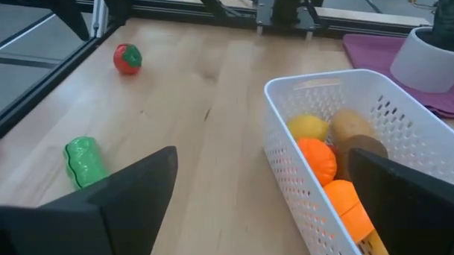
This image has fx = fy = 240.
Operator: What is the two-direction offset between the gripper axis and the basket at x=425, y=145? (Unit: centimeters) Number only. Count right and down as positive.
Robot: 17.3, 4.8
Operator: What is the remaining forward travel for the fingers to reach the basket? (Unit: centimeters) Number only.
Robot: 11.7
